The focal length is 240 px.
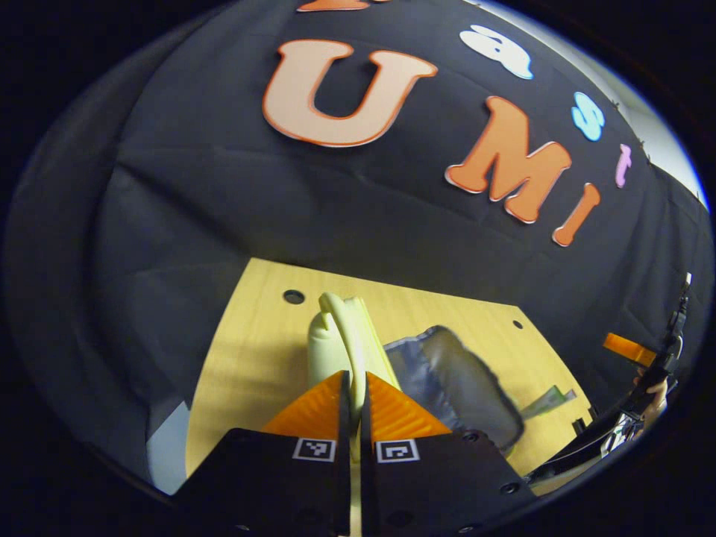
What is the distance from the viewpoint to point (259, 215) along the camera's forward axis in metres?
0.47

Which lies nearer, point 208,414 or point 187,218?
point 208,414

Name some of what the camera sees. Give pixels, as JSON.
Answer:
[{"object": "lid", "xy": [327, 339]}, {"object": "tube", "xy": [543, 403]}]

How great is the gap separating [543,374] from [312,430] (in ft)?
2.64

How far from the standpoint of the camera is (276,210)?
0.47 meters

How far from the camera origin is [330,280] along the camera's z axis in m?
0.62

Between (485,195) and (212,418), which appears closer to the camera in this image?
(212,418)

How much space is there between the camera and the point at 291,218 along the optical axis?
49.0 cm

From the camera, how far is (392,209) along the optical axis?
50.0cm

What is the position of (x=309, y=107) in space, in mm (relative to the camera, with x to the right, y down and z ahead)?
(-86, -327, 327)

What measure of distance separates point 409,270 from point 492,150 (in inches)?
16.03

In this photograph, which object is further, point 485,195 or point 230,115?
point 485,195

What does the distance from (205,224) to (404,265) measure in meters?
0.50

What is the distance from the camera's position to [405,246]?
1.862ft

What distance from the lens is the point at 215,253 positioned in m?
0.51

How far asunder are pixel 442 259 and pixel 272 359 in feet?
1.59

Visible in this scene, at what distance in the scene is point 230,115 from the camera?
313 mm

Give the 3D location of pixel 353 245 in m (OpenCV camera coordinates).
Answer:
(-0.010, -0.060, 0.554)
